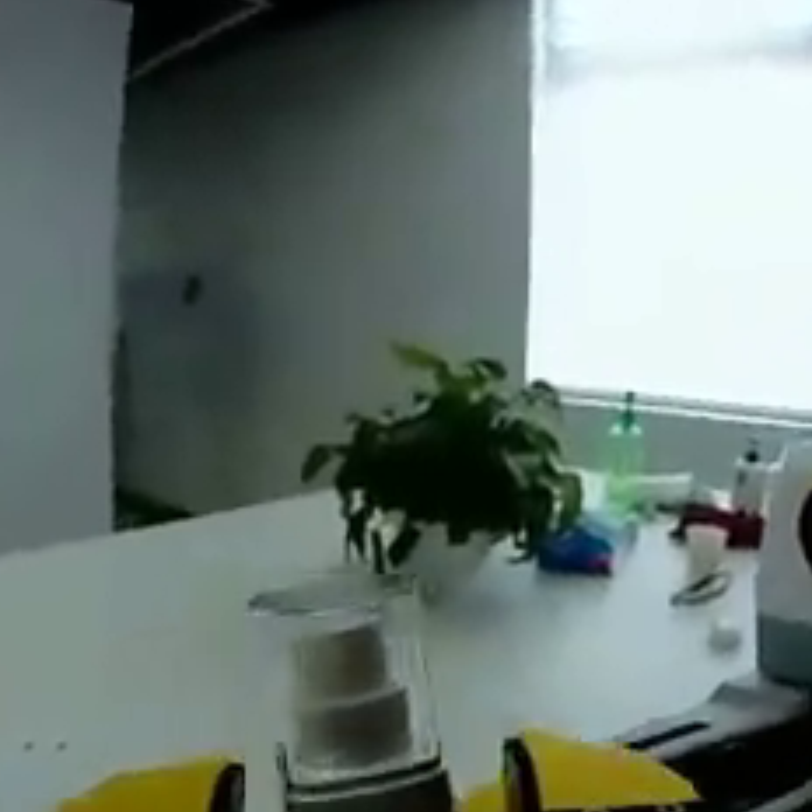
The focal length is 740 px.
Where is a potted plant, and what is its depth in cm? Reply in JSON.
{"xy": [453, 474], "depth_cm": 100.1}
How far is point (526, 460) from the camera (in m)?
0.969
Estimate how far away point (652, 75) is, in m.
2.270
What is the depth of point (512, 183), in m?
2.615
